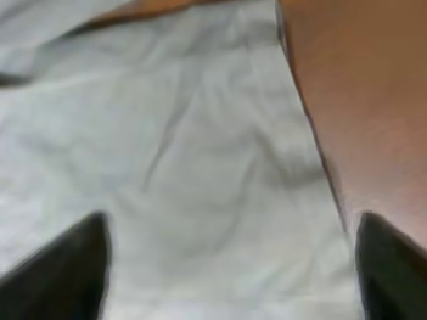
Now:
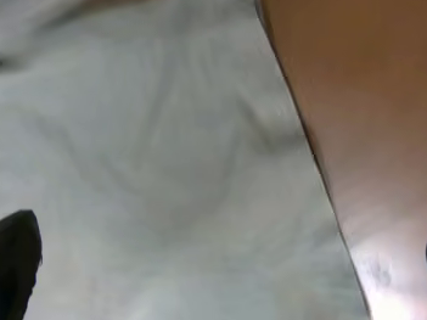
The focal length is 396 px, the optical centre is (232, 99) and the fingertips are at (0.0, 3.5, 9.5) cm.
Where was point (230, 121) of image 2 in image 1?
[245, 151]
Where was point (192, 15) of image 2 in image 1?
[211, 36]
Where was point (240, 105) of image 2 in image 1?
[256, 134]
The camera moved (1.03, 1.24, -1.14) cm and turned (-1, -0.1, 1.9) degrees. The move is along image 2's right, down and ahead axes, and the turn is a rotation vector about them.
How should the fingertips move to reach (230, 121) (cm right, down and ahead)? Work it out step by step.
Same point in image 1: (245, 151)
Lens distortion: small
Without the rotation = (245, 151) rotated by (1, 0.1, -1.9) degrees = (247, 144)
Shift in y = 144 - 121 = 23 px
Pixels from centre = 144 - 99 = 45 px
Depth = (focal length * move down - pixels from centre * move ahead) / shift = (396 * 1.24 - 45 * (-1.14)) / 23 = (491.04 - (-51.3)) / 23 = 542.34 / 23 = 23.6 cm
Right of the camera = (x - centre x) * depth / focal length = (230 - 232) * 23.6 / 396 = -0.1 cm
Down from the camera = (y - centre y) * depth / focal length = (121 - 99) * 23.6 / 396 = 1.3 cm
Offset = (right, down, depth) - fingertips = (-0.1, 1.3, 23.6) - (0.0, 3.5, 9.5) = (-0.1, -2.2, 14.1) cm
If I closed now, would that point be between the fingertips? no
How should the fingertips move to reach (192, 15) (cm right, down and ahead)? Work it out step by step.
Same point in image 1: (211, 36)
Lens distortion: small
Without the rotation = (211, 36) rotated by (1, 0.1, -1.9) degrees = (209, 30)
Shift in x = 209 - 192 = 17 px
Pixels from centre = 209 - 232 = -23 px
Depth = (focal length * move right - pixels from centre * move ahead) / shift = (396 * 1.03 - (-23) * (-1.14)) / 17 = (407.88 - 26.22) / 17 = 381.66 / 17 = 22.5 cm
Right of the camera = (x - centre x) * depth / focal length = (192 - 232) * 22.5 / 396 = -2.3 cm
Down from the camera = (y - centre y) * depth / focal length = (15 - 99) * 22.5 / 396 = -4.8 cm
Offset = (right, down, depth) - fingertips = (-2.3, -4.8, 22.5) - (0.0, 3.5, 9.5) = (-2.3, -8.3, 13.0) cm
If I closed now, would that point be between the fingertips? no
